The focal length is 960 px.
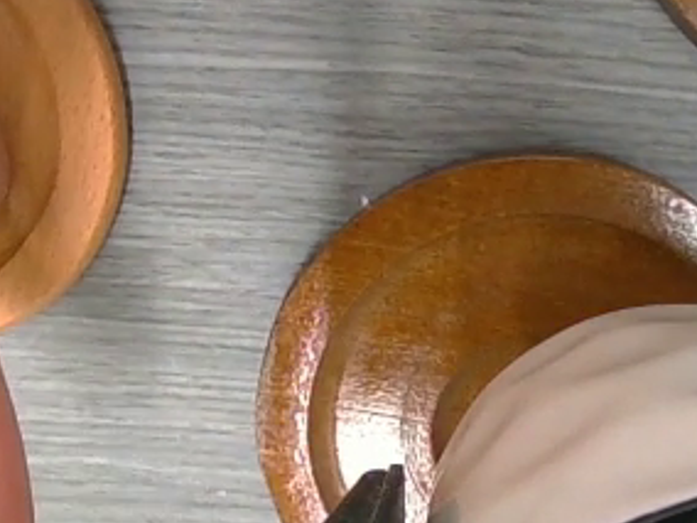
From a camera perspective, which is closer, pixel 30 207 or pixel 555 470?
pixel 555 470

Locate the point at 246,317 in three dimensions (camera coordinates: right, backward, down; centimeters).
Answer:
(-2.0, -19.8, 1.2)

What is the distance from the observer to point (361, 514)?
120 millimetres

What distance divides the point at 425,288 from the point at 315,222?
0.026m

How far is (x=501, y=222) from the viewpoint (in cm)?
17.8

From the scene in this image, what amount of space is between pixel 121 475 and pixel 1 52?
0.087 m

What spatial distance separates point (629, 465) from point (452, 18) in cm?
10.6

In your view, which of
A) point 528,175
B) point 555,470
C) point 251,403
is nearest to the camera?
point 555,470

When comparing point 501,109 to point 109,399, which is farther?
point 109,399

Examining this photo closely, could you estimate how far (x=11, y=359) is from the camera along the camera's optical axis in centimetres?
20.6

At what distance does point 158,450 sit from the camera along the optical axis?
20.7 cm

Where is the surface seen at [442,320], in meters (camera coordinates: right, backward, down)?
(0.018, -0.185, 0.011)

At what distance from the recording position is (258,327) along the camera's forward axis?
19.8 centimetres

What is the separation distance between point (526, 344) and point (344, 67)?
6.2 centimetres

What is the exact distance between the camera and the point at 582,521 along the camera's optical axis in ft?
0.303

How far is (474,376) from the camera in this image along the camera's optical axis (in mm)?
187

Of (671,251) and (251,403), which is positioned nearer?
(671,251)

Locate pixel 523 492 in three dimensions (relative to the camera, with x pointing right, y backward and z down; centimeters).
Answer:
(2.1, -11.0, 2.7)

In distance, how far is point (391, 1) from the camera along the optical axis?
0.596ft

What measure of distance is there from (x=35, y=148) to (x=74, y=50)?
19 millimetres

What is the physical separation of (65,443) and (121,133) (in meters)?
0.068

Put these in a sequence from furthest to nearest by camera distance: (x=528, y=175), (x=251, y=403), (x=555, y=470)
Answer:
(x=251, y=403) → (x=528, y=175) → (x=555, y=470)

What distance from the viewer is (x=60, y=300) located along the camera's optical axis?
20.2cm
